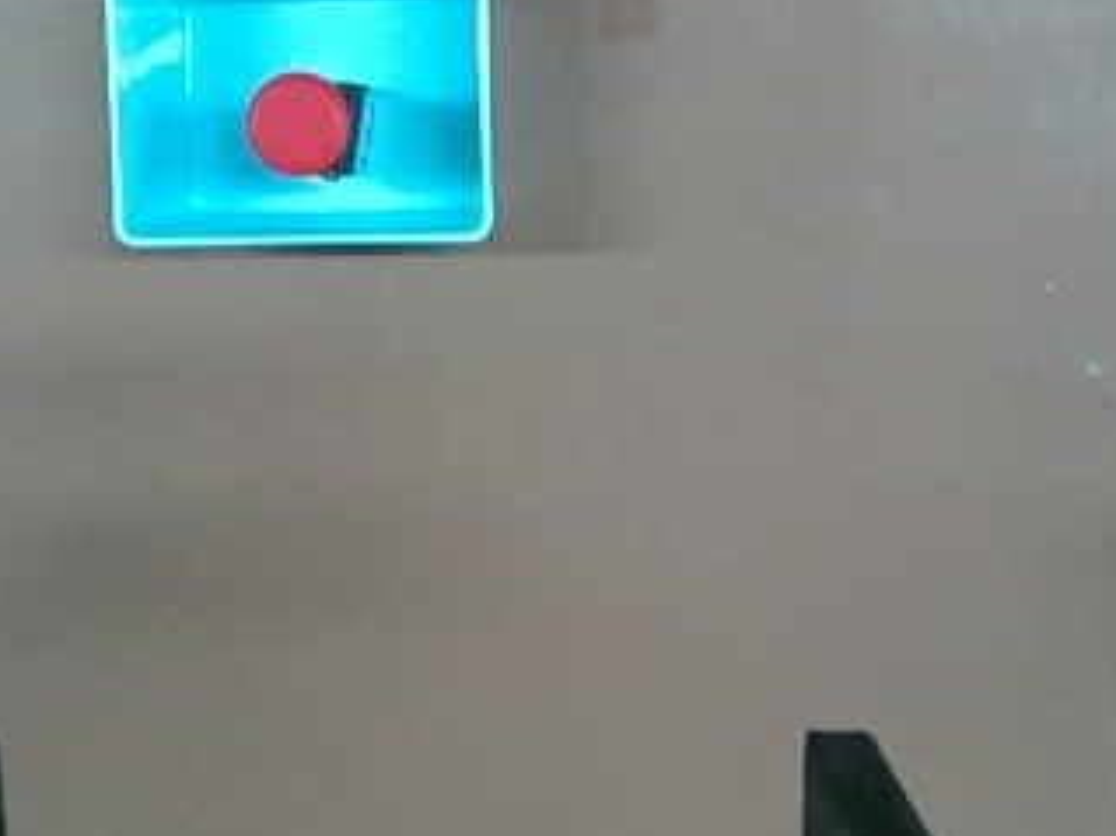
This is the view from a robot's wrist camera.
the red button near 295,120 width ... 39mm
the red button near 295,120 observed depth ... 496mm
